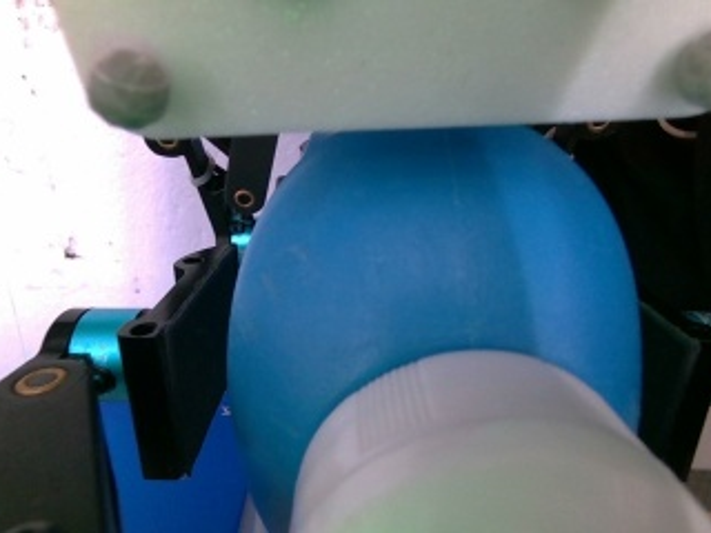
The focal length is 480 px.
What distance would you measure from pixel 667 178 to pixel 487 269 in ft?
1.166

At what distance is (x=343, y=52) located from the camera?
0.134ft

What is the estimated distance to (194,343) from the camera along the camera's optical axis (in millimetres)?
86

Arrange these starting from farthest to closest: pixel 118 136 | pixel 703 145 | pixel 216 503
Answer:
pixel 703 145 → pixel 118 136 → pixel 216 503

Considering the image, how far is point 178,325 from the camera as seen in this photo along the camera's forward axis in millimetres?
81

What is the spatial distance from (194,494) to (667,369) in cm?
20.7

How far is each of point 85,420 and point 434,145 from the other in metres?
0.058

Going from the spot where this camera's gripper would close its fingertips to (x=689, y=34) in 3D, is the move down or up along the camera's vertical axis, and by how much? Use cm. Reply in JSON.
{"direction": "up", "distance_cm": 3.2}

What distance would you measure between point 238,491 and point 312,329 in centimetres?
19.3

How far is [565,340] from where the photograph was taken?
0.063 meters

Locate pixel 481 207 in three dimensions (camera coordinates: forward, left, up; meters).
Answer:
(0.063, -0.016, 0.008)

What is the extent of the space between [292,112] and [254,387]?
0.038m

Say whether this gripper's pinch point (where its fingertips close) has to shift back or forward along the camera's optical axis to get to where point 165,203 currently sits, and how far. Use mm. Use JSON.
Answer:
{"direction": "forward", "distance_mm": 161}

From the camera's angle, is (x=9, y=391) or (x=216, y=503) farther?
(x=216, y=503)

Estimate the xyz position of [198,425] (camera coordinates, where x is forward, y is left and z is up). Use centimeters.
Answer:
(8.6, 2.8, -2.9)

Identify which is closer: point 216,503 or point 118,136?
point 216,503

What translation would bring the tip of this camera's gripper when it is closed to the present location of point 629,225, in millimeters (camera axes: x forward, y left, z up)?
(246, -196, 38)

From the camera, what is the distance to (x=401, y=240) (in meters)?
0.061

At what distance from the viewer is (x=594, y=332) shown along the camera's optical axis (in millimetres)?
65

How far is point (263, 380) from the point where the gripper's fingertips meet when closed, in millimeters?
53

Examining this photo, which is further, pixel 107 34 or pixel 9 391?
pixel 9 391

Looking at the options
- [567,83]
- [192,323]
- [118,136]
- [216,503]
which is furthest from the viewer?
[118,136]

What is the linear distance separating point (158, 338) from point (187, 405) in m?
0.014

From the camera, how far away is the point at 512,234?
0.063 metres

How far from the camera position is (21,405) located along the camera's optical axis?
0.063 metres

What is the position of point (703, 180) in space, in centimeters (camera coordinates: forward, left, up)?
(33.1, -24.0, 5.9)

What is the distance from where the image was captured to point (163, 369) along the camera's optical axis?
0.077 metres
